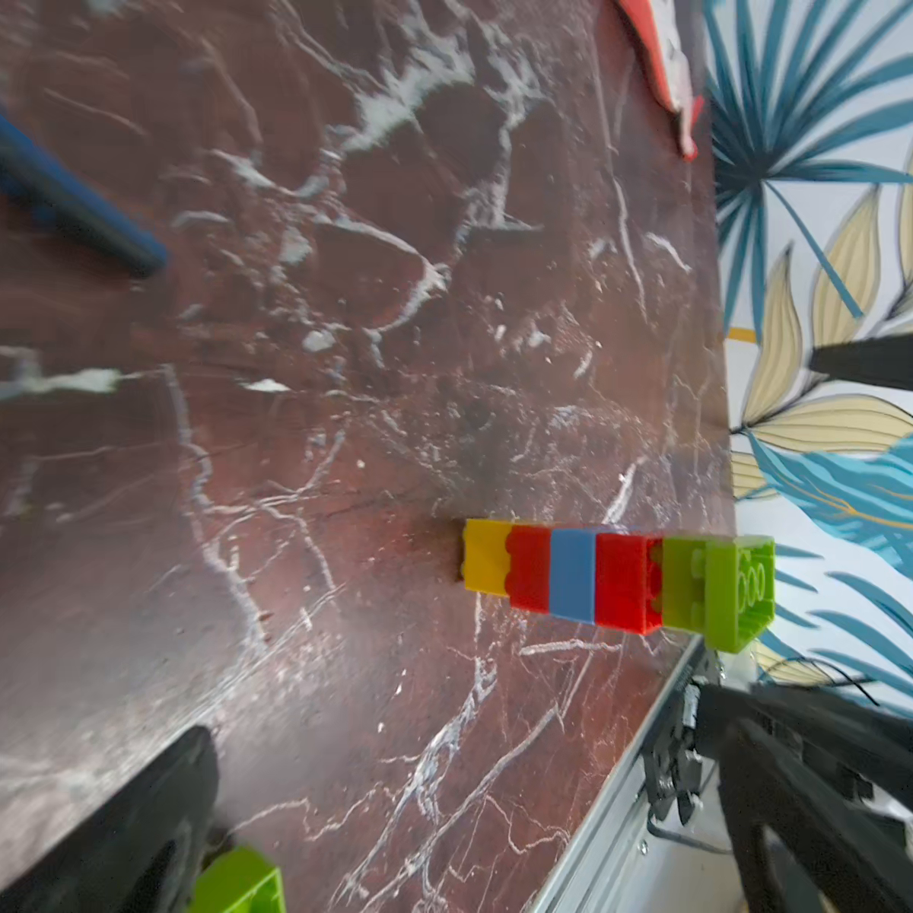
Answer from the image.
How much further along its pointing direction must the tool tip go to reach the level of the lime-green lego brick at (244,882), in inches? It's 0.7in.
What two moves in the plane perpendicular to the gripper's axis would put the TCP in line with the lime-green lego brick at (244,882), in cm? The in-plane displacement from the gripper axis to the lime-green lego brick at (244,882) amounts to 6.6cm left and 8.3cm down.
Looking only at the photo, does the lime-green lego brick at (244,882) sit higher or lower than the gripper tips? In the photo, the lime-green lego brick at (244,882) appears lower than the gripper tips.
